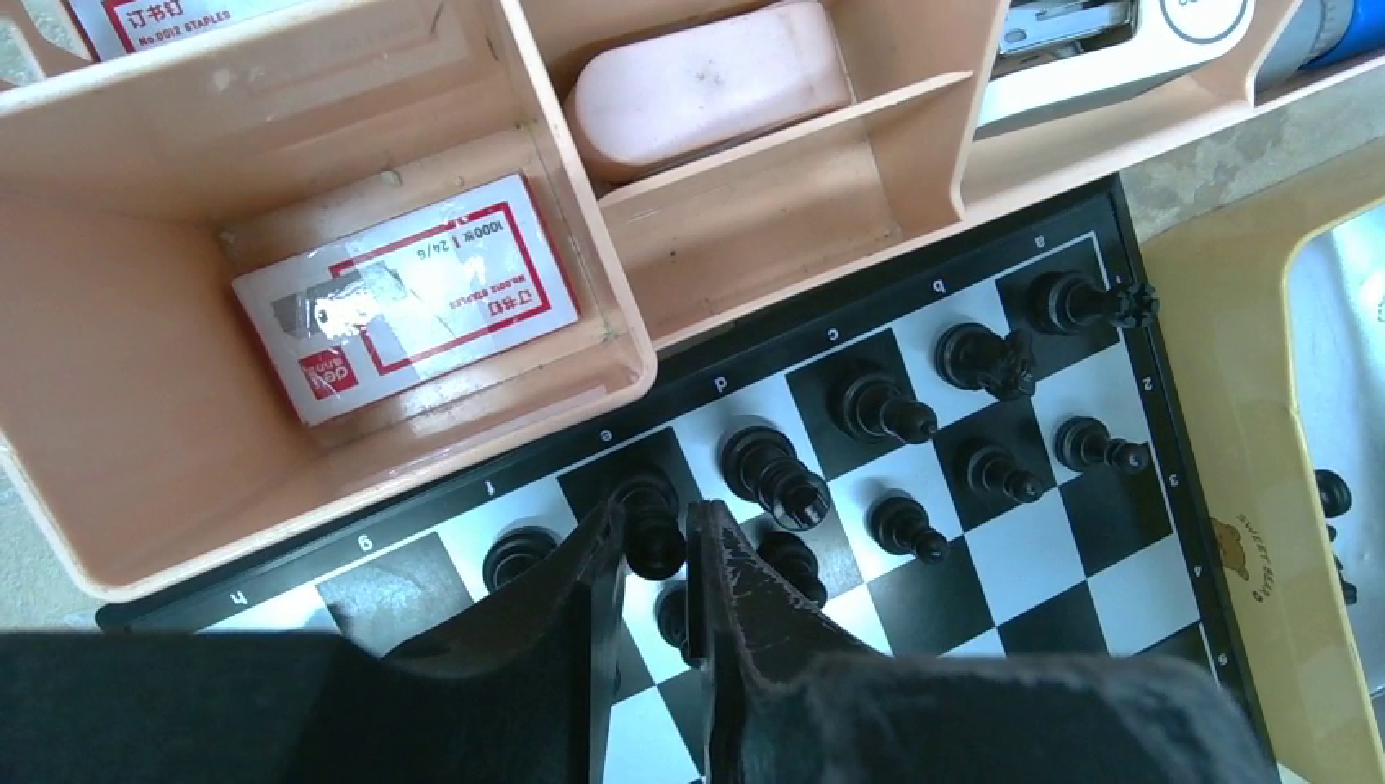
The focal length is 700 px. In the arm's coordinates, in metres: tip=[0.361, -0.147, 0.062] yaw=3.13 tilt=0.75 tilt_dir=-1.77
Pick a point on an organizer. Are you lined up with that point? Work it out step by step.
Organizer: pixel (209, 154)
Where the gripper would land if it went straight down: (663, 511)
Gap right in the image ≈ -0.081 m
Gap up in the image ≈ 0.069 m
Image right, in the arm's axes = (cos(yaw), sin(yaw)) = (cos(3.13), sin(3.13)) = (-1.000, 0.012)
Image up, in the arm's axes = (-sin(yaw), cos(yaw)) = (-0.012, -1.000)
Move = gap right × image right + gap up × image up = -0.081 × (-1.000, 0.012) + 0.069 × (-0.012, -1.000) = (0.080, -0.070) m
Goal = tip + move = (0.361, -0.147) + (0.080, -0.070) = (0.441, -0.217) m
Distance to move = √(0.080² + (-0.070)²) = 0.106 m
Lined up (within 0.02 m)? 0.106 ≥ 0.02, so no
